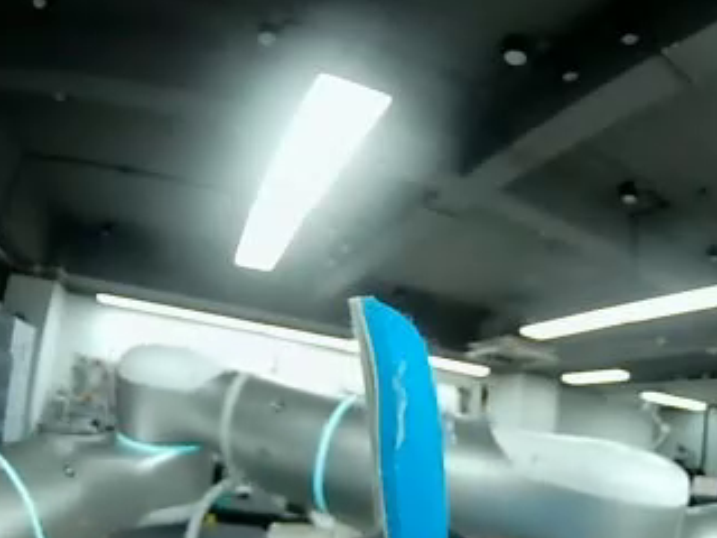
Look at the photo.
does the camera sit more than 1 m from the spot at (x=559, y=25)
Yes.
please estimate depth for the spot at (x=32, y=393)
4.86 m.
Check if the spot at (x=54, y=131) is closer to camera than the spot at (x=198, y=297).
Yes.
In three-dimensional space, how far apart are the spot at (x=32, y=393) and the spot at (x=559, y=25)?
6.44 m.
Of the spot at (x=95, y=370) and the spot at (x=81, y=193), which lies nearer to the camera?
The spot at (x=81, y=193).
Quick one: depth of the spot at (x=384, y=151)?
3.31 m.
